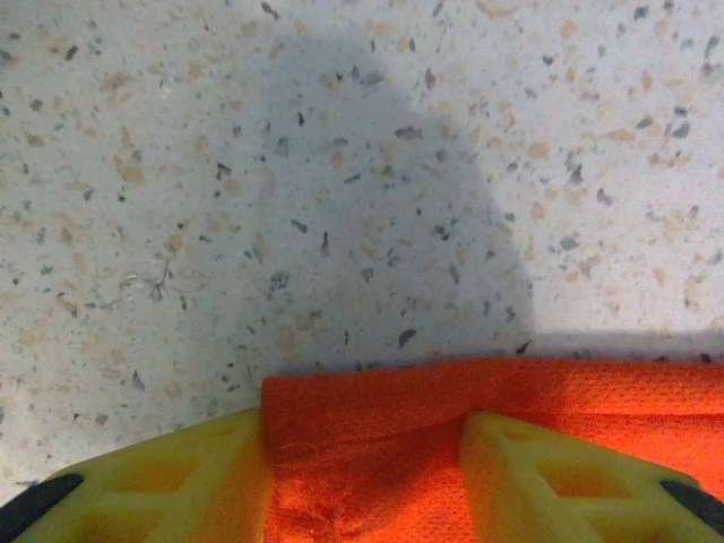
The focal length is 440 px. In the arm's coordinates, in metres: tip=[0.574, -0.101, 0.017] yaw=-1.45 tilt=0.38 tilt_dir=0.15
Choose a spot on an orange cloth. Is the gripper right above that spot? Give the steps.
Orange cloth: at (363, 444)
Spot straight below the gripper: (367, 432)
Offset right in the picture ≈ -0.001 m
Offset up in the picture ≈ -0.001 m
Picture right, in the arm's axes = (cos(yaw), sin(yaw)) = (cos(-1.45), sin(-1.45)) = (0.121, -0.993)
Picture up, in the arm's axes = (-sin(yaw), cos(yaw)) = (0.993, 0.121)
Move = offset right × picture right + offset up × picture up = -0.001 × (0.121, -0.993) + (-0.001) × (0.993, 0.121) = (-0.001, 0.001) m
Target = tip + move = (0.574, -0.101) + (-0.001, 0.001) = (0.573, -0.100) m
Length of the move = √((-0.001)² + 0.001²) = 0.001 m
Lined up (within 0.02 m)? 0.001 < 0.02, so yes
